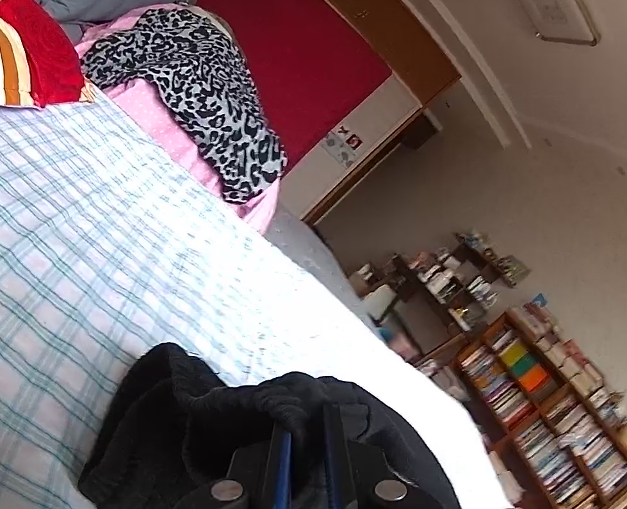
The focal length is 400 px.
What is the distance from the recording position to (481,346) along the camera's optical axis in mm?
2843

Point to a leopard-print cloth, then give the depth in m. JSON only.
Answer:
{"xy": [211, 95], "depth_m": 1.027}

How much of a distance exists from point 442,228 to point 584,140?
1.891 meters

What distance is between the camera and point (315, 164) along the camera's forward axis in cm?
412.9

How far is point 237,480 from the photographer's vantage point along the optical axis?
0.078 meters

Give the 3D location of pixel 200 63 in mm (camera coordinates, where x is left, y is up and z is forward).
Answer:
(336, 594, 1072)

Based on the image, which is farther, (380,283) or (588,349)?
(380,283)

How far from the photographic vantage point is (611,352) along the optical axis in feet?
6.830

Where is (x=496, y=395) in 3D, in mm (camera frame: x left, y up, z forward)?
(-1329, -979, 2490)

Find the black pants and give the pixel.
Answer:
(159, 434)

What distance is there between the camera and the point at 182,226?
0.578m

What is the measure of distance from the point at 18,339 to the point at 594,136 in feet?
13.271

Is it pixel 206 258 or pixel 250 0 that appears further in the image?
pixel 250 0

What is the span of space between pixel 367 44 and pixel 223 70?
2.905 meters

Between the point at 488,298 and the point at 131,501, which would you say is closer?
the point at 131,501

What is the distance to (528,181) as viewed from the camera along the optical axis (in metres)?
3.787

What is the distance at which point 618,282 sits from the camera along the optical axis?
7.721 feet

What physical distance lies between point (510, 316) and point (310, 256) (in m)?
1.658

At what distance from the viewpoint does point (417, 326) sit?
3680 mm
